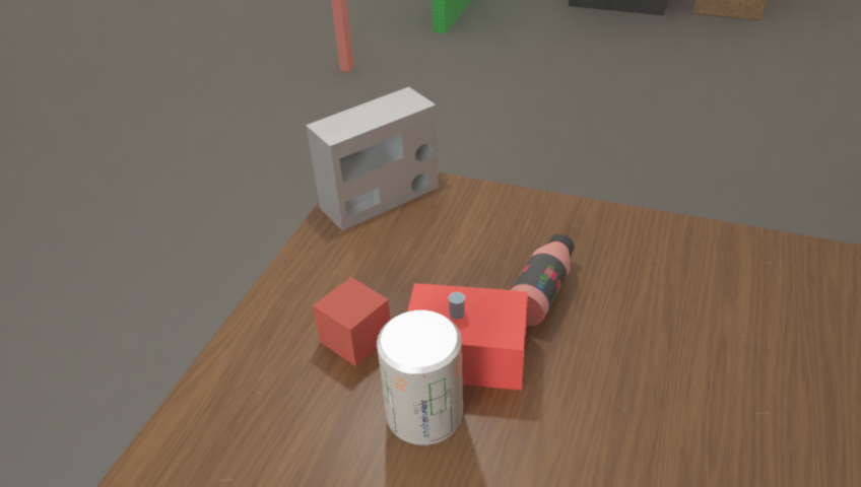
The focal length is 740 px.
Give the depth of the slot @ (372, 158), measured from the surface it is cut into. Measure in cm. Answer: 4.2 centimeters
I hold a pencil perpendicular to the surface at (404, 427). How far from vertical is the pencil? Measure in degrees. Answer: 90 degrees
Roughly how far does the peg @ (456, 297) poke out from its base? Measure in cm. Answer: 2.2 centimeters
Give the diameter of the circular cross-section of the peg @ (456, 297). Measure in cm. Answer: 1.6 centimeters
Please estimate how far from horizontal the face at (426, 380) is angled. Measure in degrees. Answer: 90 degrees
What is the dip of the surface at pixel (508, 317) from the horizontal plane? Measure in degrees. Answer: 0 degrees
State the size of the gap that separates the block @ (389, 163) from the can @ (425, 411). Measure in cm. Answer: 27.1 centimeters
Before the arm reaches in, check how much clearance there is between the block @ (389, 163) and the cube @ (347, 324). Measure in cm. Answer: 15.0 centimeters
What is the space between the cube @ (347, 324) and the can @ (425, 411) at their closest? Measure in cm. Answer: 5.9 centimeters
